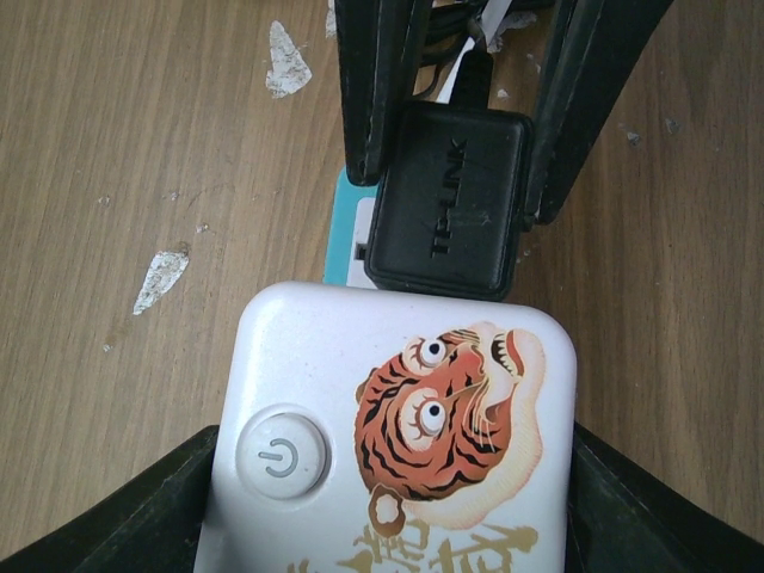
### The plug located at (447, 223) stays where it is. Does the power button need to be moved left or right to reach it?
right

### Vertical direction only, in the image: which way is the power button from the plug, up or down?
down

